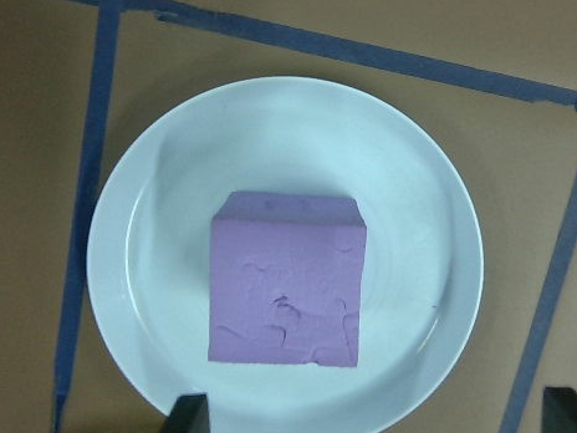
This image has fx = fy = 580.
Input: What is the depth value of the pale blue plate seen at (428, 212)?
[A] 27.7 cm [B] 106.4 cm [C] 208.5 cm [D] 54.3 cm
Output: A
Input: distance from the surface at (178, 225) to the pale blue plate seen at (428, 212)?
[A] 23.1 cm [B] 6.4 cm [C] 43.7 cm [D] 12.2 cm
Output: D
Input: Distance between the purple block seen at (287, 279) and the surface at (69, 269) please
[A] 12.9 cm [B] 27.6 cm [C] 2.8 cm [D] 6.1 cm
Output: A
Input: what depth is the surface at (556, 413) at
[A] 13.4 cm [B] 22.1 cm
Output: A
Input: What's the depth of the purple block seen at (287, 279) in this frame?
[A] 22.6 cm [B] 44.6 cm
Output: A
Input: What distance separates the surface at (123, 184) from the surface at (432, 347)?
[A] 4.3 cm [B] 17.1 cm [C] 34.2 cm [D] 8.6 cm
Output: B
